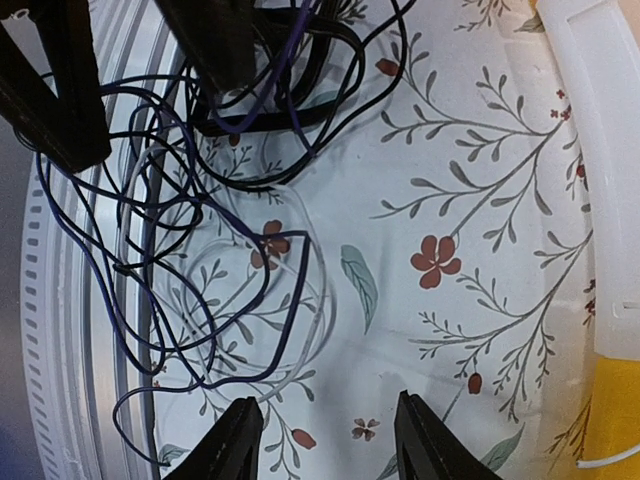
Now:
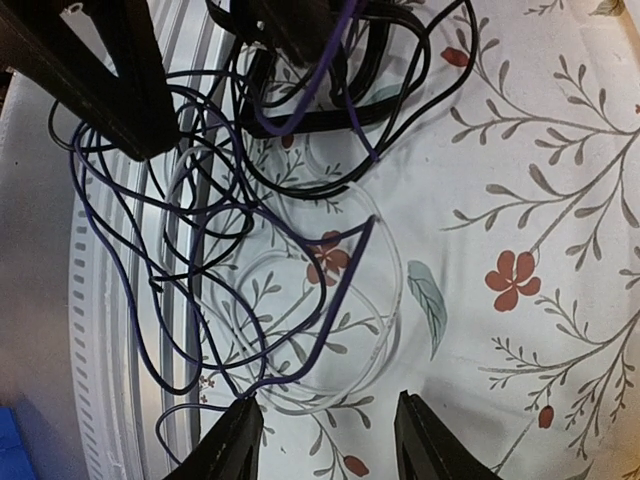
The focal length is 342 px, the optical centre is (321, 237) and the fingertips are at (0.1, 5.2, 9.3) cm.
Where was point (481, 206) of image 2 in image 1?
[406, 197]
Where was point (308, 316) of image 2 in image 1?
[253, 298]
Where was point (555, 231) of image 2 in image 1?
[473, 218]
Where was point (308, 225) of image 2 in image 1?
[252, 215]
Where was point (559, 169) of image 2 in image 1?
[477, 165]
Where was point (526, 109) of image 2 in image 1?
[449, 113]
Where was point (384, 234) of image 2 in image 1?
[320, 222]
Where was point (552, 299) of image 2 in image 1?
[472, 277]
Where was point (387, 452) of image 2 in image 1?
[331, 424]
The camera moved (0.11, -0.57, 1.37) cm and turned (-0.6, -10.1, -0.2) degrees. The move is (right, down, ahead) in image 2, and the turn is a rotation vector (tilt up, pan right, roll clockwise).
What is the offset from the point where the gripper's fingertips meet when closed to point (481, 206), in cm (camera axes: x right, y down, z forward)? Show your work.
In image 1: (406, 197)
Lens distortion: too large to triangulate
Estimated depth ≈ 9.8 cm
Right of the camera ≈ 5.0 cm
Down from the camera ≈ -1.0 cm
From the fingertips = (right, down, depth) - fingertips = (5.0, -1.0, 9.8) - (0.1, 5.2, 9.3) = (4.9, -6.2, 0.5) cm
Between the fingers? no
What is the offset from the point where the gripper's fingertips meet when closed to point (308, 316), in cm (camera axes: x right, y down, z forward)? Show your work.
In image 1: (253, 298)
Lens distortion: small
Corrected for the turn = (253, 298) rotated by (0.6, 10.1, 0.2) degrees = (314, 293)
Parallax in y = 293 - 316 = -23 px
Pixels from centre = 293 - 237 = 56 px
Depth = (focal length * move down - pixels from centre * move ahead) / parallax = (342 * (-0.57) - 56 * 1.37) / (-23) = (-194.94 - 76.72) / (-23) = -271.66 / (-23) = 11.8 cm
Right of the camera = (x - centre x) * depth / focal length = (308 - 321) * 11.8 / 342 = -0.4 cm
Down from the camera = (y - centre y) * depth / focal length = (316 - 237) * 11.8 / 342 = 2.7 cm
From the fingertips = (right, down, depth) - fingertips = (-0.4, 2.7, 11.8) - (0.1, 5.2, 9.3) = (-0.5, -2.5, 2.5) cm
Between the fingers? no
